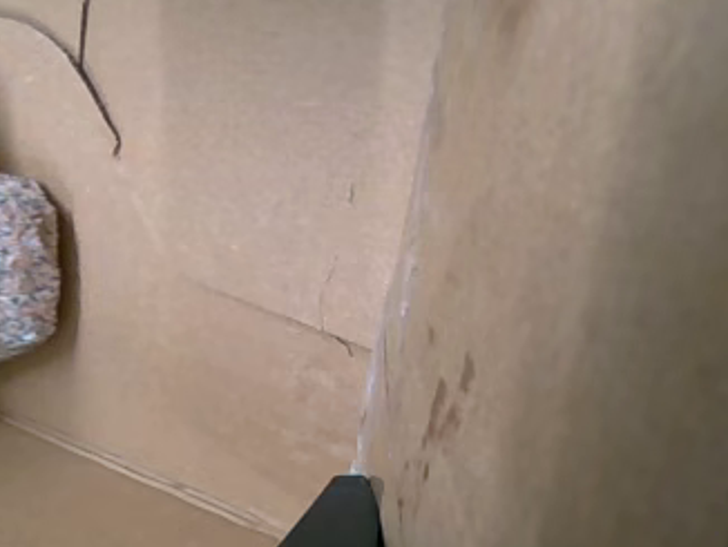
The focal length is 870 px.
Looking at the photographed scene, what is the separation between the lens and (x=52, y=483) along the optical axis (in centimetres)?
25.8

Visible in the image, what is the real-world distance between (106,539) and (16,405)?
0.068 metres

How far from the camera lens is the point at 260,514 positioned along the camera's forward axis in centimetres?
26.0

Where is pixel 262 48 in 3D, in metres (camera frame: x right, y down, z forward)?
(-0.027, -0.058, 0.231)

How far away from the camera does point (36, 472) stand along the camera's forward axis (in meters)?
0.261

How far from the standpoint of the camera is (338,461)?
249 millimetres

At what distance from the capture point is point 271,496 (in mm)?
257

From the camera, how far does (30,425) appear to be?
28.1 centimetres

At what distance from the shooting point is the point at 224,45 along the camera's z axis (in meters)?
0.234

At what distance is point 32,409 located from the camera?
0.920 ft

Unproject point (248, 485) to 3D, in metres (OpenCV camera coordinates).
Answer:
(-0.035, 0.065, 0.258)

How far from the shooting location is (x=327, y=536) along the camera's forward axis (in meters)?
0.083

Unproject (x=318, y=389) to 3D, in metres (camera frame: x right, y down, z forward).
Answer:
(-0.013, 0.033, 0.244)
